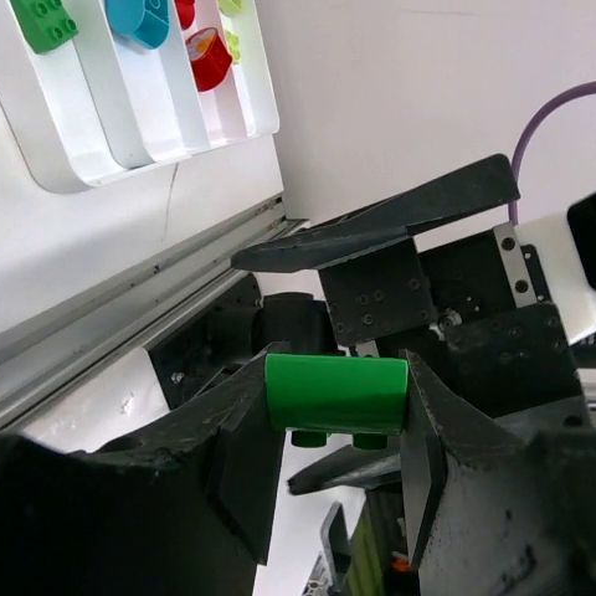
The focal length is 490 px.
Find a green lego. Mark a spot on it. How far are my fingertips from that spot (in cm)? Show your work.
Where the fingertips would meet: pixel (341, 357), depth ≈ 14.9 cm
Green lego: pixel (337, 392), depth ≈ 10.6 cm
Ahead = object depth - fingertip depth = 10.6 - 14.9 = -4.3 cm
Right of the fingertips ≈ 0.1 cm
Down from the fingertips ≈ 0.3 cm
Distance = sqrt(ahead^2 + right^2 + down^2) = sqrt((-4.3)^2 + 0.1^2 + 0.3^2) = 4.3 cm
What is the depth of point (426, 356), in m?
0.218
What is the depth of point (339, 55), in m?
0.666
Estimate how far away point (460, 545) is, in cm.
6.1
